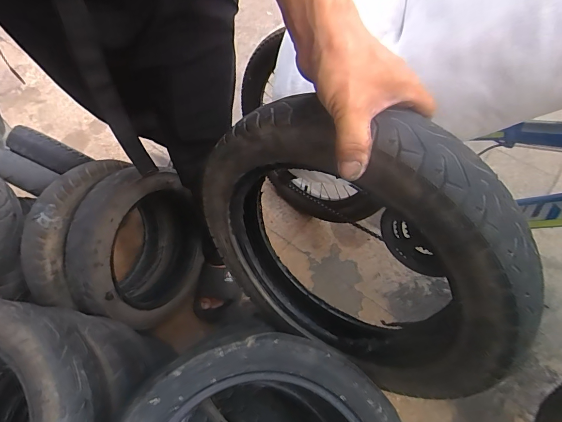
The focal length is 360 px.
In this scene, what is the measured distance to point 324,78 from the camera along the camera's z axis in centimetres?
25.4

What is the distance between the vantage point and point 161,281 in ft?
2.916

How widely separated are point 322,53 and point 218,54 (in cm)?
23.6

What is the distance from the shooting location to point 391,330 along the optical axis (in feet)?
1.466

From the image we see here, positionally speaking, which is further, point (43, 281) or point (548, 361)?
point (548, 361)

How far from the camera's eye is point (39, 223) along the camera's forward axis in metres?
0.656

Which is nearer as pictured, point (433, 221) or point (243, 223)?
point (433, 221)

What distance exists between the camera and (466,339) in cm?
32.8

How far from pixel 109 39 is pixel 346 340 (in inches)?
18.40

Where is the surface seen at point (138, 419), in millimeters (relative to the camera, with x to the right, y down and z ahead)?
(-150, 219, 370)

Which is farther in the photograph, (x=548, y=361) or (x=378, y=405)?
(x=548, y=361)

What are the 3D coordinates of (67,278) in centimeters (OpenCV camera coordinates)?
(-42.6, 13.5, 69.3)

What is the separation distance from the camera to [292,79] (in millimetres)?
498

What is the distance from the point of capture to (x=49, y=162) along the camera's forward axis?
0.771 meters

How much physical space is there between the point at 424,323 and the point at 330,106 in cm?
29.2

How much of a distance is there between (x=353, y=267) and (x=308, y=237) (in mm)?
153

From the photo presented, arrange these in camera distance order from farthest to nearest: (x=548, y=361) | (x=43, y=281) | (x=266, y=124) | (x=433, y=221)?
1. (x=548, y=361)
2. (x=43, y=281)
3. (x=266, y=124)
4. (x=433, y=221)

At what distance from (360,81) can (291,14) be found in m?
0.073

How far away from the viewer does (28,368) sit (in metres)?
0.396

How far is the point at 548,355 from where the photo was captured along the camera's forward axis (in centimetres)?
91.2

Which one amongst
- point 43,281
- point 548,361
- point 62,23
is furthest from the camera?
point 548,361

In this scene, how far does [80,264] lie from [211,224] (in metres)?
0.343

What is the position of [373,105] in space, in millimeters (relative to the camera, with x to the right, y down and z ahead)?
(67, -77, 266)
